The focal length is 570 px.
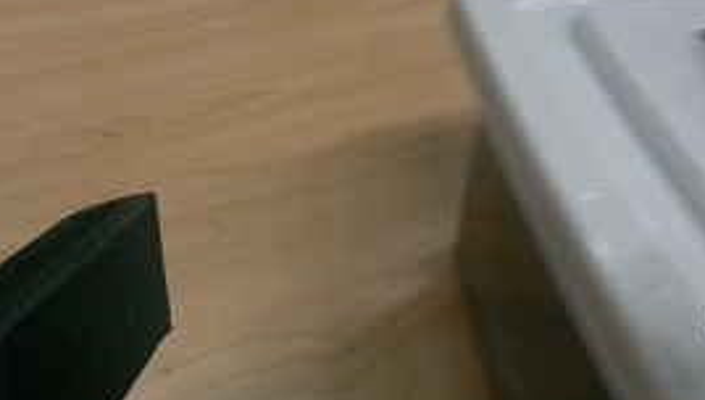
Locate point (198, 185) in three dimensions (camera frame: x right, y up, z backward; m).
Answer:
(-0.078, 0.007, -0.295)

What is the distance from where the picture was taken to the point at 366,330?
0.813 feet

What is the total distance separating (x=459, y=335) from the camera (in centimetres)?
24.8

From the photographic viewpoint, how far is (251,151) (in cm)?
31.3

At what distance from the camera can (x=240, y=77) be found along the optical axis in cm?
35.3

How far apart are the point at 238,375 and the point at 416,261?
0.096m

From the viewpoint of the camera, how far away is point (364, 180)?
1.000 ft

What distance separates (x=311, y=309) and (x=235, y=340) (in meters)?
0.035

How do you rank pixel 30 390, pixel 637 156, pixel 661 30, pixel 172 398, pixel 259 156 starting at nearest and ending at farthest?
pixel 30 390 → pixel 637 156 → pixel 661 30 → pixel 172 398 → pixel 259 156

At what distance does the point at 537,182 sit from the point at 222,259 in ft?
0.555

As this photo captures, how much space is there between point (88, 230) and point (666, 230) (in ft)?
0.385

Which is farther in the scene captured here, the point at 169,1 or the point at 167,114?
the point at 169,1

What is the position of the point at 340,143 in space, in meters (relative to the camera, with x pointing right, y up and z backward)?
(-0.006, 0.032, -0.321)

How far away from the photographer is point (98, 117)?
32.1cm

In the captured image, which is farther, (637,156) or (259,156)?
(259,156)

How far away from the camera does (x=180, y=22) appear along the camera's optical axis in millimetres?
386

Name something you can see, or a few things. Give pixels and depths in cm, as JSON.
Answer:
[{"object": "lid", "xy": [619, 148], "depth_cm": 14.5}]

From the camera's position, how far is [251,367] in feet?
0.768
